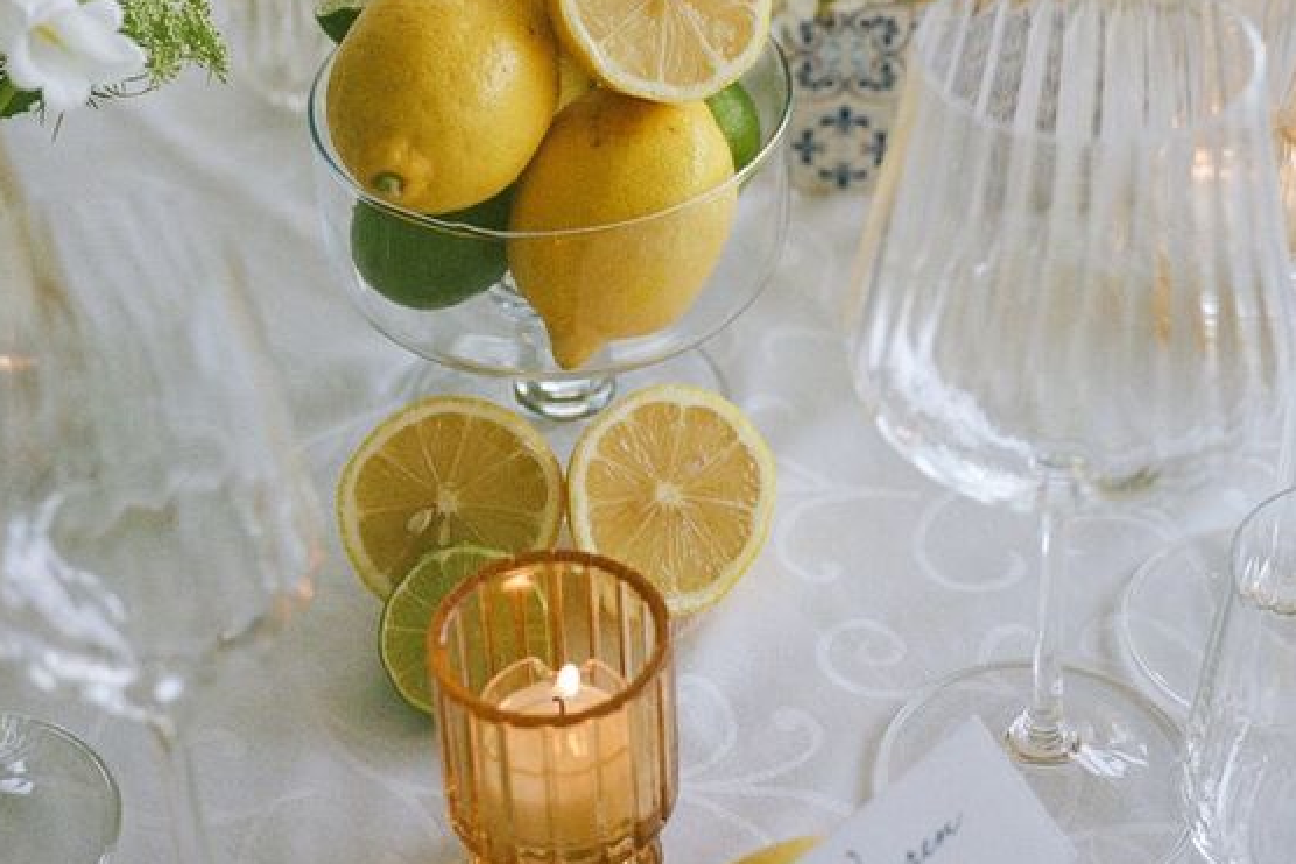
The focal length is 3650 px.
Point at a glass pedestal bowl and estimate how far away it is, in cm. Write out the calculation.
Location: (562, 268)
Edges: (353, 296), (779, 250)
Span in pixels = √((779 − 353)² + (296 − 250)²) = 428 px
Actual span ≈ 12.0 cm
Depth = focal length × actual span / span in pixels = 3650 × 12.0 / 428 = 102.3 cm
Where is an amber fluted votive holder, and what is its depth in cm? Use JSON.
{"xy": [555, 737], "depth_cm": 91.9}
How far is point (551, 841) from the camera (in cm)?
93.3
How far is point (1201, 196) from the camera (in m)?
0.850
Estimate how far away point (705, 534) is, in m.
1.038
